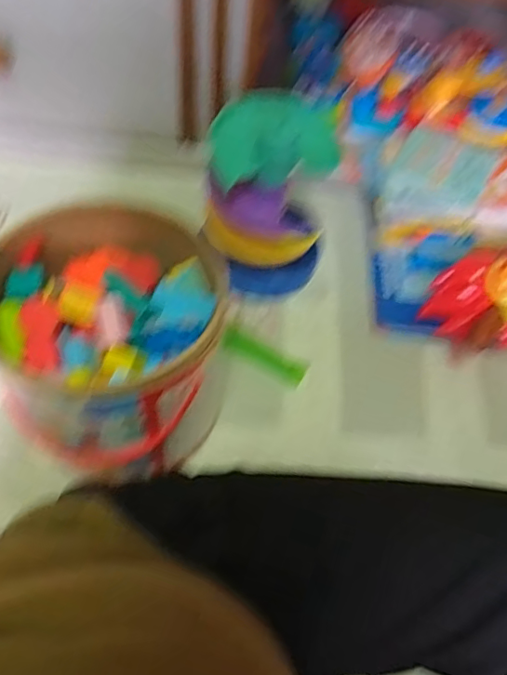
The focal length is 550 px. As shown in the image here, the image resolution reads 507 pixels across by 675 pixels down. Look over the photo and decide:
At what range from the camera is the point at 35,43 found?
0.698m

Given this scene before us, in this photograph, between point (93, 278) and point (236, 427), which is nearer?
point (93, 278)

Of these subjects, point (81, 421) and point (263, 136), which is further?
point (263, 136)

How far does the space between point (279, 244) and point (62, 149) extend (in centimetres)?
36.3

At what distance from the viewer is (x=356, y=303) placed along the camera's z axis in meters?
0.769

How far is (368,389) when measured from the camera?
2.336 feet

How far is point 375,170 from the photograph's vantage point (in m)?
0.808

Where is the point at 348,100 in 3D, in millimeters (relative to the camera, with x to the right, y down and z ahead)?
(144, -360, 836)

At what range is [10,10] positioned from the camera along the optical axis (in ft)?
2.197

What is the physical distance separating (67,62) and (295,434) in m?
0.560

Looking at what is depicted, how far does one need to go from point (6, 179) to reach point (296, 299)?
0.463 metres

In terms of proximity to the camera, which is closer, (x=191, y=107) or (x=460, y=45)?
(x=191, y=107)

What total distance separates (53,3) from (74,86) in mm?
102

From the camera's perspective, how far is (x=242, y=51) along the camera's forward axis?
0.686 meters

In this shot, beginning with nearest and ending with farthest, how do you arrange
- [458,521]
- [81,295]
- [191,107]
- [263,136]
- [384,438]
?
[458,521] < [81,295] < [263,136] < [384,438] < [191,107]

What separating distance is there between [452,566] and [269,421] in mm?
320

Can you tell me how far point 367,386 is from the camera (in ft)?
2.342

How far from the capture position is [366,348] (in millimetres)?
740

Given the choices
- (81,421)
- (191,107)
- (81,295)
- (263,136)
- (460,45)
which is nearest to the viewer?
(81,421)

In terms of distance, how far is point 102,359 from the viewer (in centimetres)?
53.4

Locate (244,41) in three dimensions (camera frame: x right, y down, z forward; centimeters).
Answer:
(-1.1, -36.5, 67.7)

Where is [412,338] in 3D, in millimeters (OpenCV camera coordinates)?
(215, 2, 744)

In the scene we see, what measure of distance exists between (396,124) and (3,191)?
60.1 centimetres
